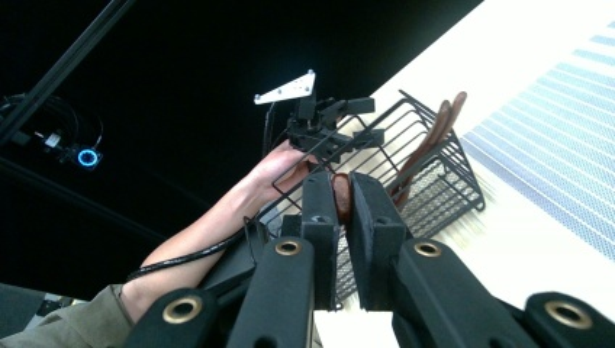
Depth of point (369, 64) from the viewer? Give it in centimetres. Number only. Answer: 114.8
Quick one: depth of point (411, 23)? Give it in centimetres. Number only. Answer: 109.2
For my depth test, please say which of point (383, 31) and point (557, 148) is the farther object. Answer: point (383, 31)
How far into the scene is point (161, 166), counting from the camera? Give it in centimetres. Number only. Answer: 123.9
Give me the direct distance from point (54, 205) to point (300, 48). Give it in centimetres. Number only. Answer: 95.0
From the camera, how far is point (300, 48)? Give it in centimetres. Number only. Answer: 106.6
depth from camera for point (54, 205)
Give it in centimetres. Number only. Answer: 100.2
